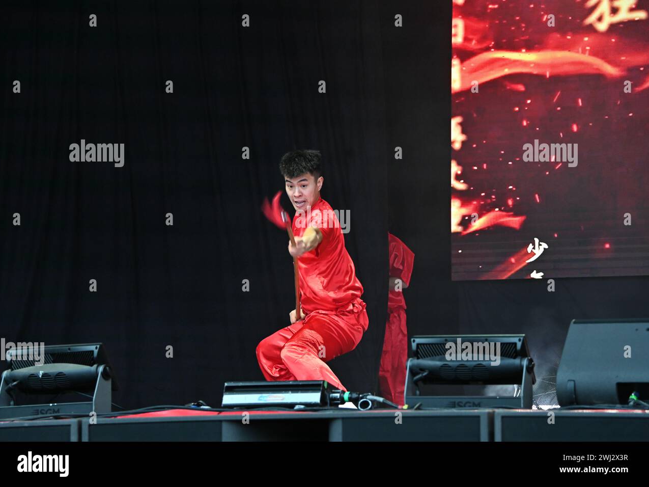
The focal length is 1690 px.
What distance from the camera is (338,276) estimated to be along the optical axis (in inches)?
417

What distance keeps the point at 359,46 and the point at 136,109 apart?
153 centimetres

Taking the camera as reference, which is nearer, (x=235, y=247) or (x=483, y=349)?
(x=483, y=349)

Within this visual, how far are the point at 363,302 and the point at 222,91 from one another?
1747mm

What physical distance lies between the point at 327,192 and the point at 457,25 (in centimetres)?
138

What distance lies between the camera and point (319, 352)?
33.4 ft

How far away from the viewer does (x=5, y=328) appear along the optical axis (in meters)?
10.7

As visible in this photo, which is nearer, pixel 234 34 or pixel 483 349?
pixel 483 349

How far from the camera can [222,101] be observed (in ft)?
36.7

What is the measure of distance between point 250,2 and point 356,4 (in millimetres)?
716

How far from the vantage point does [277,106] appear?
11.2 meters

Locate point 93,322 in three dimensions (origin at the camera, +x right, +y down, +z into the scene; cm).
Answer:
(-148, 51, 1086)

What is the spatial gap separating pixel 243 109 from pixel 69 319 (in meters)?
1.79

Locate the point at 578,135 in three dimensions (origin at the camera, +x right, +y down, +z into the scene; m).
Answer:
(1.57, -0.67, 10.45)

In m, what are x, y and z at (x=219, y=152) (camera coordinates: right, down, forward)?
(-0.69, -0.60, 11.12)

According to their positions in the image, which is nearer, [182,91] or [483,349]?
[483,349]

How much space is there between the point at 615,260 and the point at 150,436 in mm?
6162

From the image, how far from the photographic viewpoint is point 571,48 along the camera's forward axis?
1057 cm

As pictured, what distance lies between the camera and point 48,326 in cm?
1080

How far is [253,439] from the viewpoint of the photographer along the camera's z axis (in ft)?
15.2

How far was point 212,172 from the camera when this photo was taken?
11093 mm
